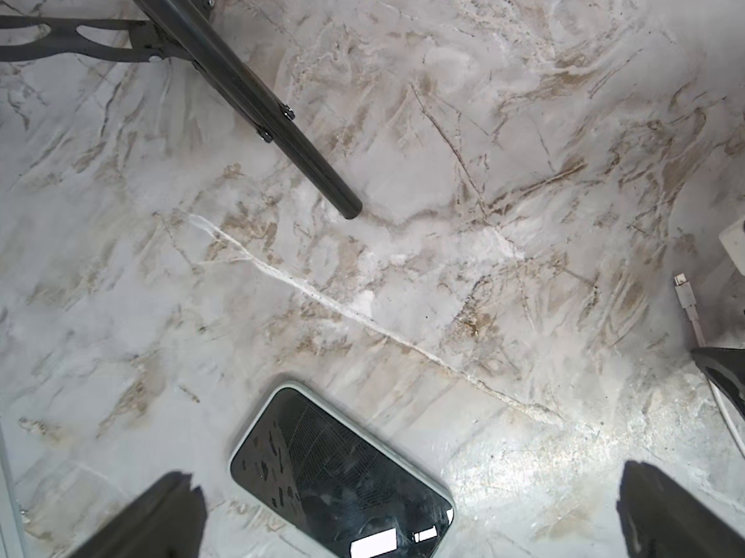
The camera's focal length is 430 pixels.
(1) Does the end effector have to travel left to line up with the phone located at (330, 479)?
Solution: yes
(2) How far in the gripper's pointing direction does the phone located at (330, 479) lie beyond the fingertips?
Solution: 13.2 cm more.
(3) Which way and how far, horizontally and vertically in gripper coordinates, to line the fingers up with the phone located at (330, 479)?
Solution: It's 5.4 cm left and 17.6 cm down.
